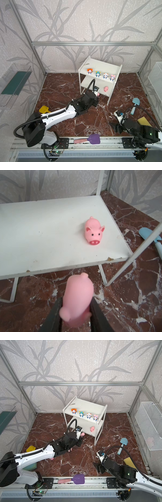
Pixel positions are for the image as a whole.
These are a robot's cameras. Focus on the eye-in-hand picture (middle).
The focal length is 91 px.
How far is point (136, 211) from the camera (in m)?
0.494
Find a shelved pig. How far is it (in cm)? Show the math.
Position in the image: (93, 231)
Opposite edges: (89, 243), (97, 219)
Apparent size = sqrt((97 - 89)^2 + (243 - 219)^2) = 25 px
Real size ≈ 4.3 cm
Depth = focal length * real size / apparent size = 91 * 4.3 / 25 = 15.7 cm
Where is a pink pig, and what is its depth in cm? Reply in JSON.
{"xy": [78, 290], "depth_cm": 8.3}
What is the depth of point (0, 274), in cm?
13.7
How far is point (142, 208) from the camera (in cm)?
55.1
